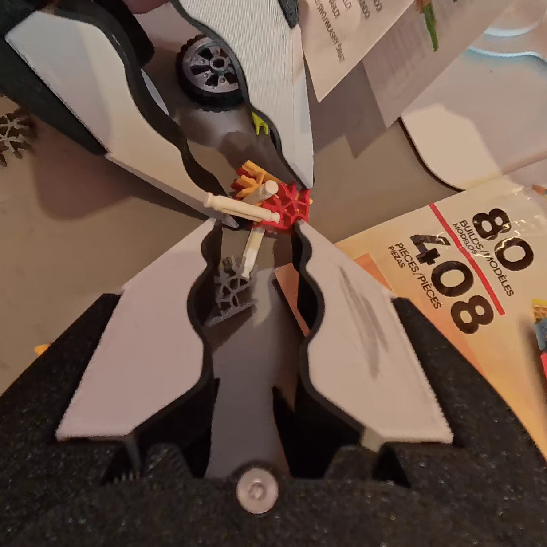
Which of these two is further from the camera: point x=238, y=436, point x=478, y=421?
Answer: point x=238, y=436
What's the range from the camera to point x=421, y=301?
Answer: 0.159 m
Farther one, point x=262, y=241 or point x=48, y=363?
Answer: point x=262, y=241
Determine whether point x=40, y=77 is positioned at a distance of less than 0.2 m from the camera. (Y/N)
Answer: Y
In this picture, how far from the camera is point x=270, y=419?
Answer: 0.151 m
